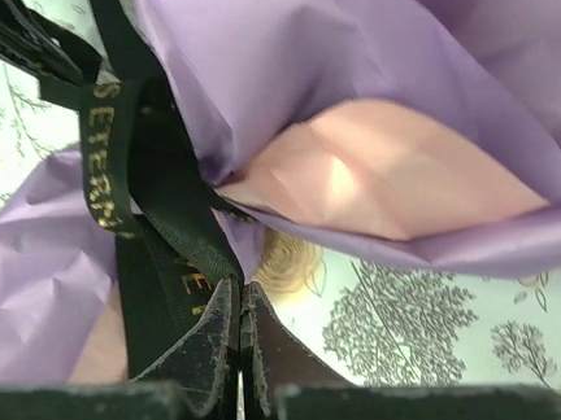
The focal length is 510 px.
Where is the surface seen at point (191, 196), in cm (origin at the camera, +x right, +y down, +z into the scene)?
(-3.1, -0.5, 17.8)

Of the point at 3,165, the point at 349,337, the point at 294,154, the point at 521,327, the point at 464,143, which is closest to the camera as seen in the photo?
the point at 464,143

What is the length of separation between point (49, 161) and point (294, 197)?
3.86 inches

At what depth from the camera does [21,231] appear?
0.638ft

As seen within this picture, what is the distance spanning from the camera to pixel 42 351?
0.672 feet

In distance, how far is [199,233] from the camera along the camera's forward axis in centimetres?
16.8

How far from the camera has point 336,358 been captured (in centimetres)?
21.9

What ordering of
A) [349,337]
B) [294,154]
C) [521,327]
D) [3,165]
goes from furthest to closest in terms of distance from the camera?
[3,165] → [349,337] → [521,327] → [294,154]

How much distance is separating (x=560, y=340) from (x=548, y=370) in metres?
0.012

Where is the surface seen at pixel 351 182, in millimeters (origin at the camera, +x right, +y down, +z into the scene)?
(21, -8, 154)

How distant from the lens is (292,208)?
6.79 inches

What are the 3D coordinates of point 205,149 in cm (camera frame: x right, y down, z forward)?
(-2.7, -2.2, 18.4)

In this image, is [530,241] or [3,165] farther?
[3,165]

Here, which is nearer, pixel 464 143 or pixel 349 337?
pixel 464 143

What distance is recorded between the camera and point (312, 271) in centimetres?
22.4

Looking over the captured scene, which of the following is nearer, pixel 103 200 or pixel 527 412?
pixel 527 412

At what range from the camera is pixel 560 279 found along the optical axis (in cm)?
18.4

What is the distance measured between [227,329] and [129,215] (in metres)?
0.079

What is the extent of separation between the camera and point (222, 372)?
0.267ft

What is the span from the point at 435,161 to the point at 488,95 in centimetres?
1.9

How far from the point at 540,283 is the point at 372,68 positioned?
0.117 metres

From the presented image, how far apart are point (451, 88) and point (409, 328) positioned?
0.373ft

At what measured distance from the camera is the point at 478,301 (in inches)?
7.69
